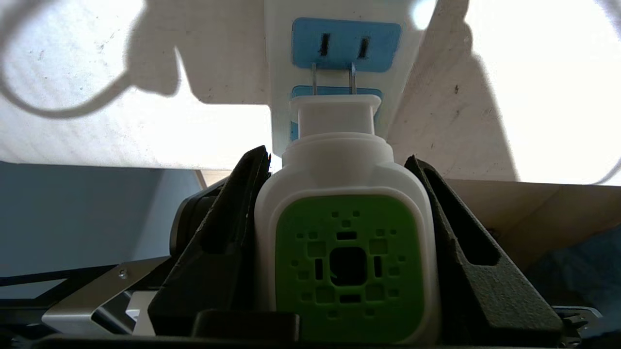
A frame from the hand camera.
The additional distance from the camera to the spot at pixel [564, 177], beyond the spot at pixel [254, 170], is 105 millimeters.
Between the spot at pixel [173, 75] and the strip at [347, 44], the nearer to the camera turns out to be the strip at [347, 44].
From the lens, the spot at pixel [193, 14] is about 116 millimeters away.
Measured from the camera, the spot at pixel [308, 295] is 74 millimeters away.
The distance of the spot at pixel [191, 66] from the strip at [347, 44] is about 69 millimeters.
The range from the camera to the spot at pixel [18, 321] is 353 millimeters.
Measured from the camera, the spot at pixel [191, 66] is 133 millimeters away.
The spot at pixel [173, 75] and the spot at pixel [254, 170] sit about 67 millimeters from each other.
